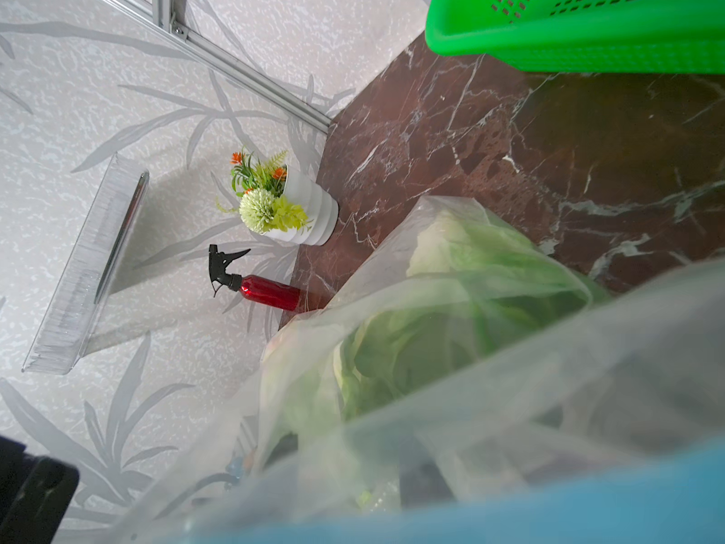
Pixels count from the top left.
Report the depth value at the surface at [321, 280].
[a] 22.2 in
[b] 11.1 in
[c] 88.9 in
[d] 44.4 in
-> [a]
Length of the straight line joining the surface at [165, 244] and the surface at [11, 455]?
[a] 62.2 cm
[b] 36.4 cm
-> [a]
